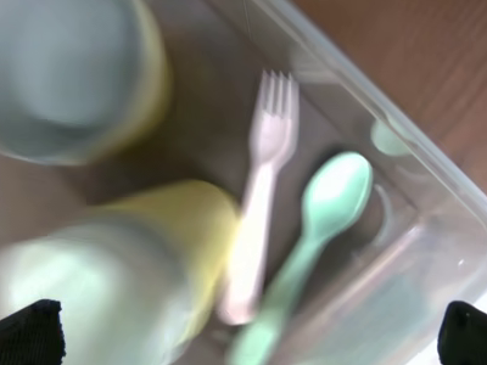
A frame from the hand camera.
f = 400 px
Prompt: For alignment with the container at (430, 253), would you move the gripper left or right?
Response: right

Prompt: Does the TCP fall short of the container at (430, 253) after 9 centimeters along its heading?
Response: Yes

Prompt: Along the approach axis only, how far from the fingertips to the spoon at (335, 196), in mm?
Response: 149

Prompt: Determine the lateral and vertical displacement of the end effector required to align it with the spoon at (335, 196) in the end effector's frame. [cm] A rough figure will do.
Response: right: 6, then down: 4

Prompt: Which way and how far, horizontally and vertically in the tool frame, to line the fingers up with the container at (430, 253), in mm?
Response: right: 115, then down: 74

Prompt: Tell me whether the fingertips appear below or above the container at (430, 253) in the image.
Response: Below

